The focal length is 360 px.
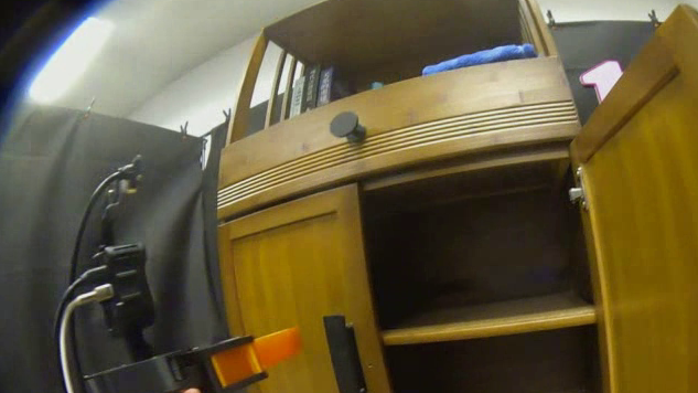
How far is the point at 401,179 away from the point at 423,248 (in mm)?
337

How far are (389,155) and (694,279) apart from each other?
37.9cm

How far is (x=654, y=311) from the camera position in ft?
0.51

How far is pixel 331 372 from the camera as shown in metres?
0.44

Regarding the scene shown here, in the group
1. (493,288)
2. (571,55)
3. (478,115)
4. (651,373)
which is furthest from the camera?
(571,55)

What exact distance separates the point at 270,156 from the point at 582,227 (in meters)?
0.47

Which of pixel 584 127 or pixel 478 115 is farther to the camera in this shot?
pixel 478 115

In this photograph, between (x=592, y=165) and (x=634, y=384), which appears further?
(x=592, y=165)

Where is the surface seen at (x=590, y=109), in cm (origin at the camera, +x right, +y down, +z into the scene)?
(66.7, -34.3, 85.0)

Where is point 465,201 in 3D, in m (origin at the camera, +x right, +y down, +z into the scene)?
(0.243, 0.009, 0.709)

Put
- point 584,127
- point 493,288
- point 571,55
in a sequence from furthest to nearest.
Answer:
point 571,55
point 493,288
point 584,127

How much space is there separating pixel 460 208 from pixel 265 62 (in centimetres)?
123.8

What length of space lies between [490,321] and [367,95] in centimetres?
39.9

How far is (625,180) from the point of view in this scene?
0.20 m

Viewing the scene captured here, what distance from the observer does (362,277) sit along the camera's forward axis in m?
0.45

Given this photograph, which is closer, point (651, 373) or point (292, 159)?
point (651, 373)

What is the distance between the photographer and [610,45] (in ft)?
2.89

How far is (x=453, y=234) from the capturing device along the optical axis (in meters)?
0.72

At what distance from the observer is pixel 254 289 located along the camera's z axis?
534 millimetres

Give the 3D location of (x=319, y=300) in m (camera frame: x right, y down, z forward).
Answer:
(-0.047, 0.158, 0.472)

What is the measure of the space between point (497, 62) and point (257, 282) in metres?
0.52

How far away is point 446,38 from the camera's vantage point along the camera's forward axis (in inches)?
29.92

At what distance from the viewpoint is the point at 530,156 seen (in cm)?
37.6
